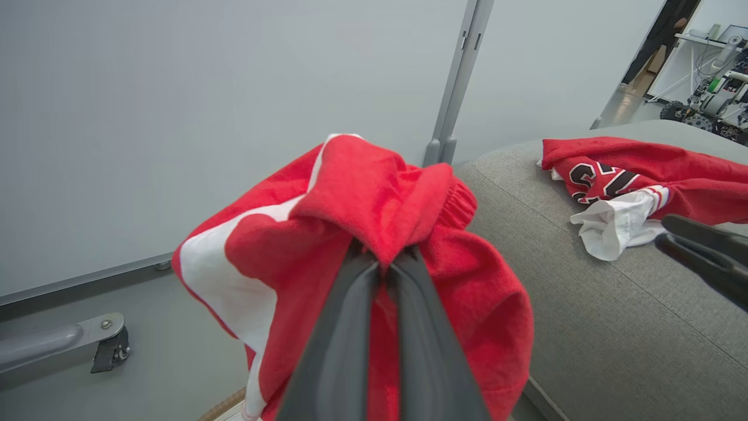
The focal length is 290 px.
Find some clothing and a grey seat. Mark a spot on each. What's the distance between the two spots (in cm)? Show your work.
Clothing: pixel (640, 180), depth ≈ 32.2 cm
Grey seat: pixel (640, 348), depth ≈ 29.9 cm
Offset across the image ≈ 18.7 cm
Depth offset = 32.2 − 29.9 = 2.3 cm
Straight-line distance = √(offset across the image² + depth offset²) = √(18.7² + 2.3²) = 18.8 cm
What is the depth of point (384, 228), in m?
0.09
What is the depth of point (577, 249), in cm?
35.6
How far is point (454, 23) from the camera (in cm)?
59.6
